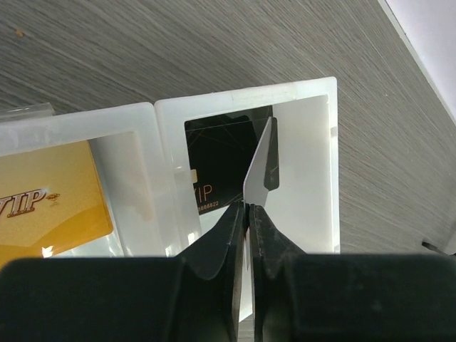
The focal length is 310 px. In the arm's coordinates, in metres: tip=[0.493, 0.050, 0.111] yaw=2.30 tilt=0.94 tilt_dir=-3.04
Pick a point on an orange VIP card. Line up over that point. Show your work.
Orange VIP card: pixel (29, 211)
Going straight down, the gripper lands at: (194, 192)
Gap right in the image: about -0.083 m
Gap up in the image: about 0.002 m
Image right, in the arm's axes = (cos(yaw), sin(yaw)) = (cos(2.30), sin(2.30)) = (-0.666, 0.746)
Image up, in the arm's axes = (-sin(yaw), cos(yaw)) = (-0.746, -0.666)
Move = gap right * image right + gap up * image up = -0.083 * (-0.666, 0.746) + 0.002 * (-0.746, -0.666) = (0.054, -0.063) m
New position = tip + move = (0.493, 0.050) + (0.054, -0.063) = (0.547, -0.013) m
Length of the move = sqrt(0.054^2 + (-0.063)^2) = 0.083 m
Lined up already (within 0.02 m)? 0.083 >= 0.02, so no
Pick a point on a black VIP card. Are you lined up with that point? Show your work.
Black VIP card: pixel (222, 135)
Going straight down, the gripper lands at: (194, 192)
Gap right in the image: about 0.021 m
Gap up in the image: about 0.034 m
Image right, in the arm's axes = (cos(yaw), sin(yaw)) = (cos(2.30), sin(2.30)) = (-0.666, 0.746)
Image up, in the arm's axes = (-sin(yaw), cos(yaw)) = (-0.746, -0.666)
Move = gap right * image right + gap up * image up = 0.021 * (-0.666, 0.746) + 0.034 * (-0.746, -0.666) = (-0.039, -0.007) m
New position = tip + move = (0.493, 0.050) + (-0.039, -0.007) = (0.454, 0.043) m
Length of the move = sqrt((-0.039)^2 + (-0.007)^2) = 0.040 m
Lined up (within 0.02 m)? 0.040 >= 0.02, so no
